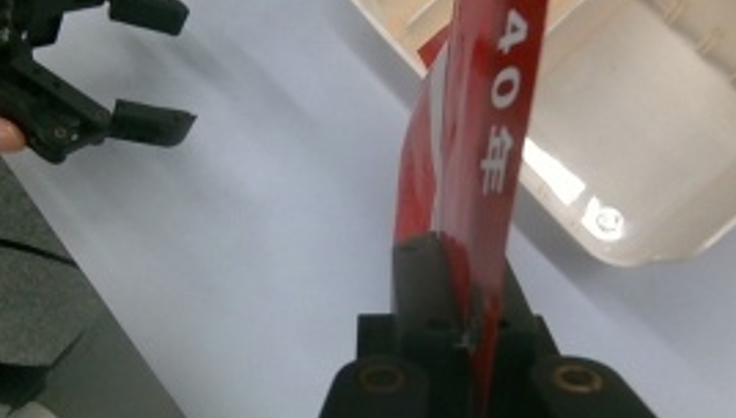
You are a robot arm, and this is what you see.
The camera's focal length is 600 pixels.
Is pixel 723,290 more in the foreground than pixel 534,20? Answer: No.
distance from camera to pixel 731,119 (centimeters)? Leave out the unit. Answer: 32.9
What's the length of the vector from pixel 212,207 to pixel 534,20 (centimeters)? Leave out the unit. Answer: 33.8
